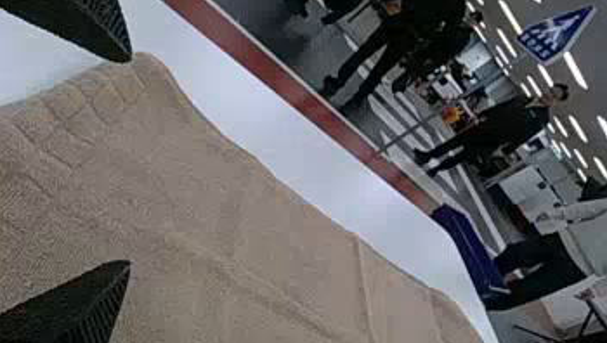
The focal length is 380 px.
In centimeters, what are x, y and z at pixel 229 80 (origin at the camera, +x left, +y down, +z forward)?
(10.5, -12.9, 52.3)

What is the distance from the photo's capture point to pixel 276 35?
358.1 centimetres

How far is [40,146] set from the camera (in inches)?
9.89

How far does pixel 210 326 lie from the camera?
0.278m

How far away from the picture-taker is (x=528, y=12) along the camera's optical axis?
599.6 cm

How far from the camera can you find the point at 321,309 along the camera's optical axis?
1.283ft

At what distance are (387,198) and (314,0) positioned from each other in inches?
230.84

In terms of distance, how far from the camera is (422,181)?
447.1 cm

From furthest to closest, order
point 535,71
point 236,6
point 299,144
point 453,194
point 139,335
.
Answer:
1. point 535,71
2. point 453,194
3. point 236,6
4. point 299,144
5. point 139,335

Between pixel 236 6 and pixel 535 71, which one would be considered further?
pixel 535 71

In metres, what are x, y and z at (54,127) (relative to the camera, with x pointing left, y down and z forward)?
(0.186, -0.033, 0.267)

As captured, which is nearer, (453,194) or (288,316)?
(288,316)

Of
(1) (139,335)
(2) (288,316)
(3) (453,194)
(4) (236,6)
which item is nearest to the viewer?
(1) (139,335)

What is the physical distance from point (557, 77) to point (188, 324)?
297.69 inches

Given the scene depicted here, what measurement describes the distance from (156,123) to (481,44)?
23.564 ft

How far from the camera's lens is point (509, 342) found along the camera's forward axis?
357.4 cm

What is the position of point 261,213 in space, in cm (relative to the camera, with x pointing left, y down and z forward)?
(4.6, 4.6, 40.5)

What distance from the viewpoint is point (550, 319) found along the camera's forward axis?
5468 mm

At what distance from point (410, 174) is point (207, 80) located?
4.027 meters

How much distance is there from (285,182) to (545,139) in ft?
26.217

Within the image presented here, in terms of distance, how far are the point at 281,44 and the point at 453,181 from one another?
3.739m

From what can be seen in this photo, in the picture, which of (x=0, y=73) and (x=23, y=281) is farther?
(x=0, y=73)

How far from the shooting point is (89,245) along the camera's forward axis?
0.241 m
